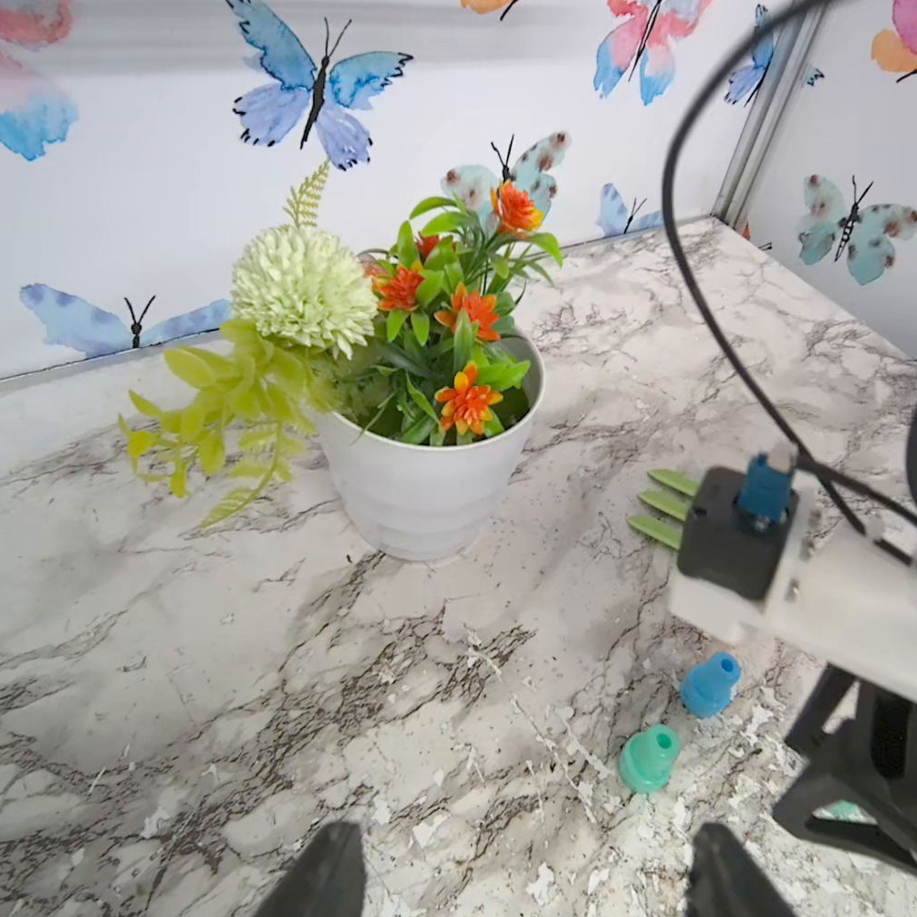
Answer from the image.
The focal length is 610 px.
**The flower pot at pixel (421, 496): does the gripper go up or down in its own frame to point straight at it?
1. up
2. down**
2

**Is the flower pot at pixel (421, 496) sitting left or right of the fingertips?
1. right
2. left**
2

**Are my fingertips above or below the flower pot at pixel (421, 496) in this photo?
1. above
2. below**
2

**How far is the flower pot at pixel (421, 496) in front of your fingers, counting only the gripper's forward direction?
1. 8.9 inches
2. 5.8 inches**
1

